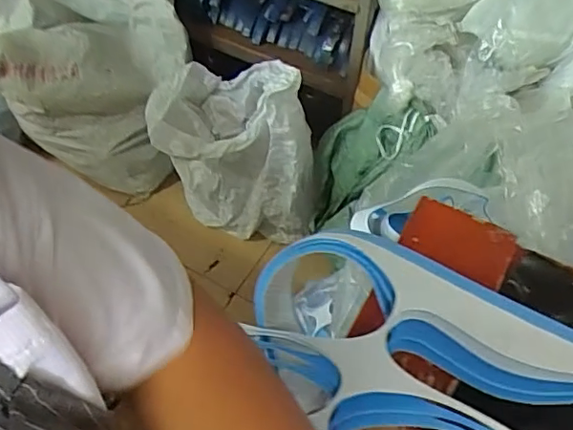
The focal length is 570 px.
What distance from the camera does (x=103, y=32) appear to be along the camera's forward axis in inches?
57.84

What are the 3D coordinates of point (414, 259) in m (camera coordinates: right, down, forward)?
(0.117, 0.040, 0.518)

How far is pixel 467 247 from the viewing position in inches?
24.01

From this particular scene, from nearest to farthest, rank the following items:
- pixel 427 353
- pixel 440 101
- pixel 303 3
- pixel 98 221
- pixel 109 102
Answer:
pixel 98 221 < pixel 427 353 < pixel 440 101 < pixel 303 3 < pixel 109 102

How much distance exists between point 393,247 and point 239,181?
3.514 ft

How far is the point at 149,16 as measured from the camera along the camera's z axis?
140.0cm

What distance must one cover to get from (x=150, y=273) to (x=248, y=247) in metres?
1.33

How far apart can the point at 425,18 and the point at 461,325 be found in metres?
0.88

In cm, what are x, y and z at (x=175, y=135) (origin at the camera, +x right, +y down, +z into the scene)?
(-29.0, -20.8, 148.2)

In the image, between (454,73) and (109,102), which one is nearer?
(454,73)

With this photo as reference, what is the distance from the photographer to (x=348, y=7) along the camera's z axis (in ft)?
4.10

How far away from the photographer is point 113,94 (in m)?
1.50

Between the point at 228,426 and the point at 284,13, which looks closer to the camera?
the point at 228,426

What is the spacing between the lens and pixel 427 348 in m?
0.50

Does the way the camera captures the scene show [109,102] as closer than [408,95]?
No

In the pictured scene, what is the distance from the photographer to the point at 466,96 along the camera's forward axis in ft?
4.22

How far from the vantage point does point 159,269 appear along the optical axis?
33.6cm

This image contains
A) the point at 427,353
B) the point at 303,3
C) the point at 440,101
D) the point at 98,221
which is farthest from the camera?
the point at 303,3

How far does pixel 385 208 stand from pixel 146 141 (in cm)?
93.7

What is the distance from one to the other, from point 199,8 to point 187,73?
0.569 ft

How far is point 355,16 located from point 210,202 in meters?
0.65

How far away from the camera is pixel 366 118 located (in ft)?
4.33

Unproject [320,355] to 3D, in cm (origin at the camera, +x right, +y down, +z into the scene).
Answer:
(2.9, 12.0, 48.5)
